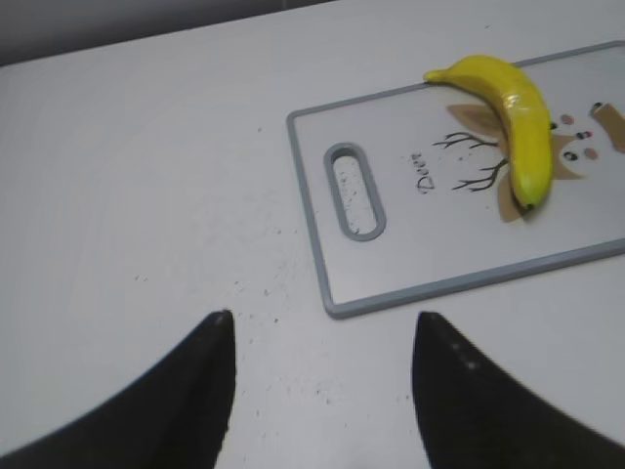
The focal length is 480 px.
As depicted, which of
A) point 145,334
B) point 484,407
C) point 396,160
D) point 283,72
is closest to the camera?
point 484,407

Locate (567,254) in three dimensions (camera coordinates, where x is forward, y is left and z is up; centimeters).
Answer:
(34.2, -17.8, -2.4)

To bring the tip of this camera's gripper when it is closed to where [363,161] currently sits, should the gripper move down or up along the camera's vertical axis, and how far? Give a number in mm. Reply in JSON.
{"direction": "up", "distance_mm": 83}

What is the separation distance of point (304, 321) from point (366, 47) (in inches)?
11.68

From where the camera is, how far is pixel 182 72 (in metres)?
0.502

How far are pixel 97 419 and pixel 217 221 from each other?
0.329m

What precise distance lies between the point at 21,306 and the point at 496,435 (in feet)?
1.302

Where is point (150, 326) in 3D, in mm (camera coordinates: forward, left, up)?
(353, 121, -77)

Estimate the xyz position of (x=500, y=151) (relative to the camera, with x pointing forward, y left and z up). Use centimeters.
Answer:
(39.6, -15.2, 5.7)

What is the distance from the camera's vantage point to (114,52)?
0.533m

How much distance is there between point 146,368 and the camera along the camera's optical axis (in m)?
0.336

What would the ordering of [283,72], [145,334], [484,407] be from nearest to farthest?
[484,407]
[145,334]
[283,72]

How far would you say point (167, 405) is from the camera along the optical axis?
0.077m

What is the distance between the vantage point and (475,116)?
42.0cm

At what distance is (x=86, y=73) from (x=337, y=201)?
0.326 metres

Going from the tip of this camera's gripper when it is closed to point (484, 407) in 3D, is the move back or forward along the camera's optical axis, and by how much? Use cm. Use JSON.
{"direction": "back", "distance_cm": 4.3}

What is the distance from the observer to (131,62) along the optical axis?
0.520 metres

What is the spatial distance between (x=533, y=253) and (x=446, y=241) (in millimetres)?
60

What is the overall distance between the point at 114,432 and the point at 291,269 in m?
0.297

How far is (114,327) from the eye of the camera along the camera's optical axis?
1.166 ft

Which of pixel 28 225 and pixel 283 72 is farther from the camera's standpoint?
pixel 283 72

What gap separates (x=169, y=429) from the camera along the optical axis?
0.240 ft

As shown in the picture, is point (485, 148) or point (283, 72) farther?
point (283, 72)

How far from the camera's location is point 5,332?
363 mm

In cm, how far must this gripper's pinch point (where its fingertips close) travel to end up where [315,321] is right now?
22.5

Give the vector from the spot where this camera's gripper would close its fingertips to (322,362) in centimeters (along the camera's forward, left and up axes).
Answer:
(20.5, -0.2, -6.3)

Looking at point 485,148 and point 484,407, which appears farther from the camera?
point 485,148
